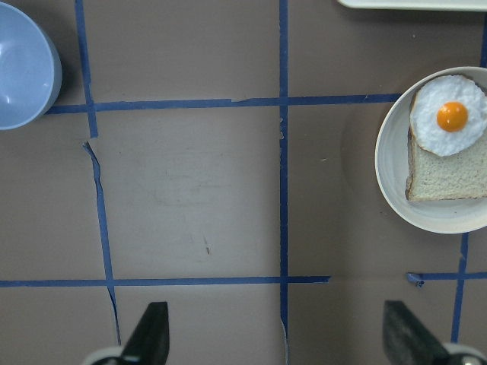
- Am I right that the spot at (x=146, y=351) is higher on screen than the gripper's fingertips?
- No.
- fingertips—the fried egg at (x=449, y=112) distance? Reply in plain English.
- Straight-line range from the fingertips to the fried egg at (x=449, y=112): 14 in.
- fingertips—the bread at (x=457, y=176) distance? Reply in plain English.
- Straight-line range from the fingertips to the bread at (x=457, y=176): 15 in.
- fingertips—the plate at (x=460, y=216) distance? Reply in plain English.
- Straight-line range from the fingertips to the plate at (x=460, y=216): 16 in.
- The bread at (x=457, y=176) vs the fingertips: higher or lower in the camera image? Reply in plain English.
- In the camera image, the bread at (x=457, y=176) appears higher than the fingertips.
